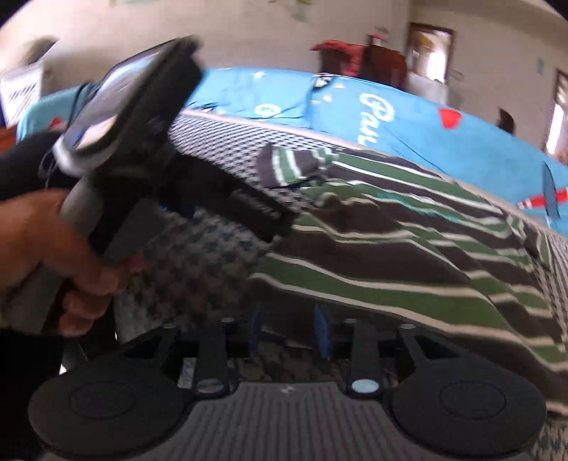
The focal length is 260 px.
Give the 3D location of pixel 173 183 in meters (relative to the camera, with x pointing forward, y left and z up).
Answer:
(0.149, 0.069, 0.039)

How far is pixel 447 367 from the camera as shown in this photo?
57 mm

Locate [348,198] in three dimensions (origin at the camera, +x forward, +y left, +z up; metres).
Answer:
(0.320, -0.077, 0.060)

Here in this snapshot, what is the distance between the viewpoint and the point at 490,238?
1.027 feet

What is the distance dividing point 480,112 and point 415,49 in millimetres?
1452

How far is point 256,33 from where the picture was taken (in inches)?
54.14

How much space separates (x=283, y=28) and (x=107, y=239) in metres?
2.09

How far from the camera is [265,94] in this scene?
672mm

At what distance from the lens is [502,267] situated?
259mm

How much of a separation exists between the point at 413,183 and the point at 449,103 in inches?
74.74

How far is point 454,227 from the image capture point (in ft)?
1.08

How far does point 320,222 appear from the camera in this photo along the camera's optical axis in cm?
29.7

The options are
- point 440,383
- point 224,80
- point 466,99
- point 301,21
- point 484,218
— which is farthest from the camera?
point 466,99

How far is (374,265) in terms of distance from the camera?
0.24 meters

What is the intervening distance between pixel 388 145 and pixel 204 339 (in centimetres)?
60.8

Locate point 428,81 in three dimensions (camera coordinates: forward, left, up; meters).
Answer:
(1.496, -1.073, 1.253)

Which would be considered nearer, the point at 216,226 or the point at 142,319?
the point at 142,319

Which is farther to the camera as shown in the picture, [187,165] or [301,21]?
[301,21]

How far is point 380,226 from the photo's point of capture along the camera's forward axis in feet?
0.91

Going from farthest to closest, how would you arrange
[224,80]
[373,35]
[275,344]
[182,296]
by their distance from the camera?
[373,35] → [224,80] → [182,296] → [275,344]

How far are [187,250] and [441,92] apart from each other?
83.25 inches

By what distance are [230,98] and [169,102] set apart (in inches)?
28.67
